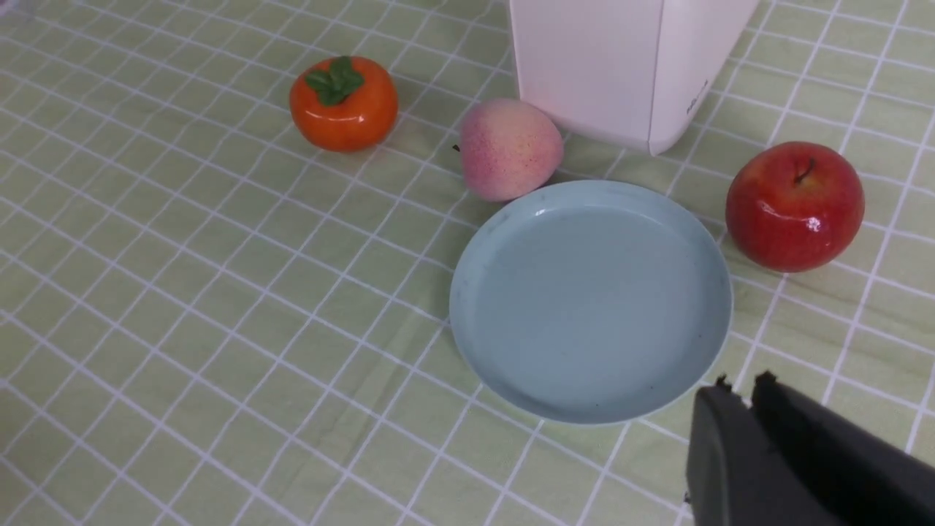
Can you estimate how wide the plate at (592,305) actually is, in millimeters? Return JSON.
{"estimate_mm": 188}

